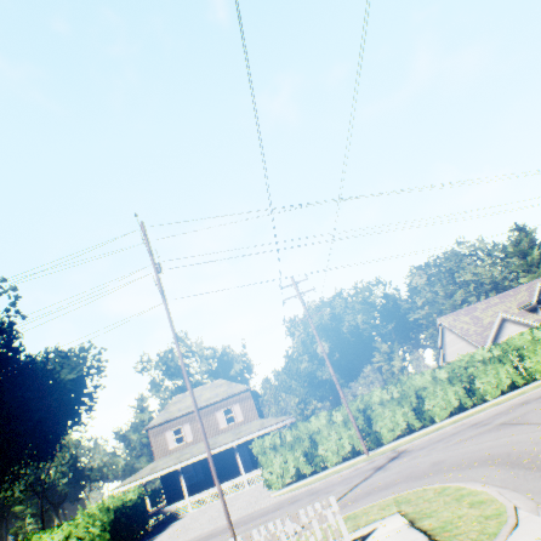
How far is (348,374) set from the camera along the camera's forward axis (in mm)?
71849

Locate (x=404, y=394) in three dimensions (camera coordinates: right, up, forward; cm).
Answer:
(889, -835, 2522)

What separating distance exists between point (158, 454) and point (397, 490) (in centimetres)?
2908

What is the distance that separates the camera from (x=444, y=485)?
10.6 meters

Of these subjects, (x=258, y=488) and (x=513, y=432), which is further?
(x=258, y=488)

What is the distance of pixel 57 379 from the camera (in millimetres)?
50502

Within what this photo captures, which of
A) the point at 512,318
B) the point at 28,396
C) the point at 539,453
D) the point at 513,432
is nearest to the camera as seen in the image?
the point at 539,453

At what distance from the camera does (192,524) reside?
24042 millimetres

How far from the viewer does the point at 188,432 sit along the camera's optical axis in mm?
36114

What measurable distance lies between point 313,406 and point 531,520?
189 feet

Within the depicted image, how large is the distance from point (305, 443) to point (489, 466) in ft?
47.6

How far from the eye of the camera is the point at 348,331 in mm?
77986

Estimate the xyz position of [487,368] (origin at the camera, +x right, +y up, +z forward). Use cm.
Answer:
(1427, -655, 2506)

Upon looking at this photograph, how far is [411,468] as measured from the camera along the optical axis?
14.7m

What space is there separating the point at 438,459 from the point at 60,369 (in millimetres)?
46345

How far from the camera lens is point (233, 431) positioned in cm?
3537

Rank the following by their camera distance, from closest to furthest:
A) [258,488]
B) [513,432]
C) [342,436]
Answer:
[513,432] < [342,436] < [258,488]

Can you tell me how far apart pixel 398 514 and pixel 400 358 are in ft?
131

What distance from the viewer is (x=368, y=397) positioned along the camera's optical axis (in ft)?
80.7

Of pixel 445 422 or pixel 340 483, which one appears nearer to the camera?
pixel 340 483

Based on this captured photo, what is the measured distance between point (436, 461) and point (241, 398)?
25.1 meters

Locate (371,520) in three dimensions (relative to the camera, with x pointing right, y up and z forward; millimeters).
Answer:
(2733, -6784, 10133)

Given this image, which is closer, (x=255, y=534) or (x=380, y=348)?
(x=255, y=534)
